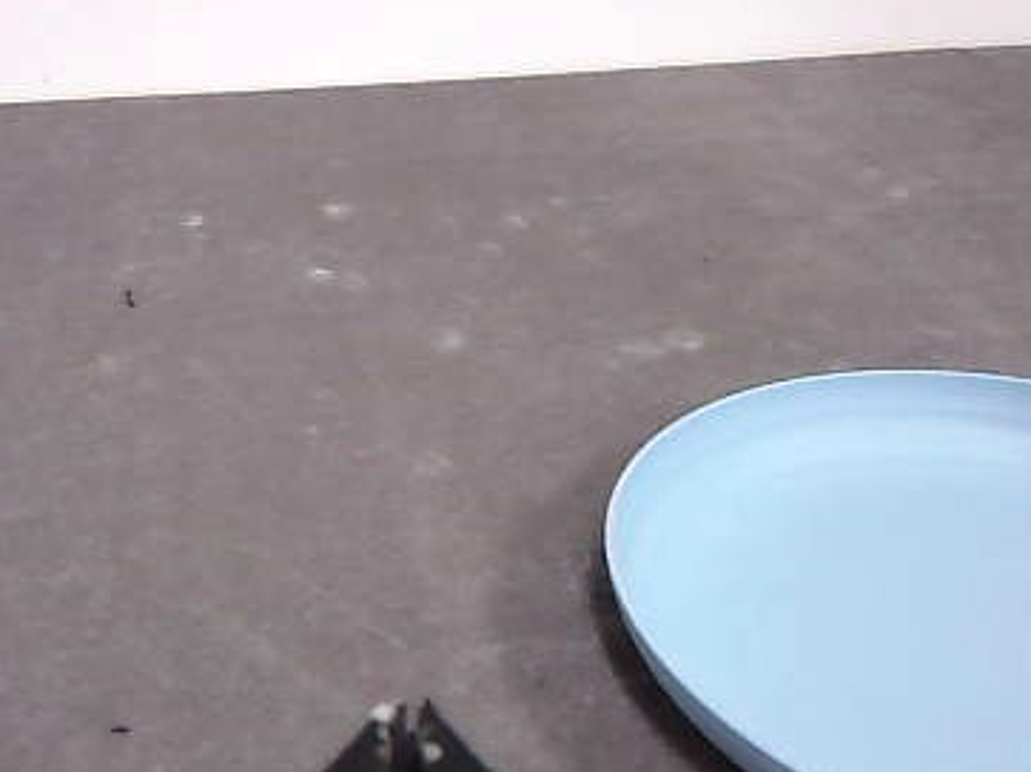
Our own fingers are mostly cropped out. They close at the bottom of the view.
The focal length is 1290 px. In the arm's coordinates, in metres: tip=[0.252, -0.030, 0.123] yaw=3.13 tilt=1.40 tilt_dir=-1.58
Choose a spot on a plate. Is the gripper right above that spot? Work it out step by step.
Plate: at (975, 611)
Going straight down, the gripper lands: below the image
Gap right in the image ~ 0.145 m
Gap up in the image ~ 0.172 m
Image right, in the arm's axes = (cos(yaw), sin(yaw)) = (cos(3.13), sin(3.13)) = (-1.000, 0.012)
Image up, in the arm's axes = (-sin(yaw), cos(yaw)) = (-0.012, -1.000)
Move = gap right * image right + gap up * image up = 0.145 * (-1.000, 0.012) + 0.172 * (-0.012, -1.000) = (-0.147, -0.170) m
Goal = tip + move = (0.252, -0.030) + (-0.147, -0.170) = (0.105, -0.200) m
Distance to move = sqrt((-0.147)**2 + (-0.170)**2) = 0.225 m
Lined up (within 0.02 m)? 0.225 >= 0.02, so no
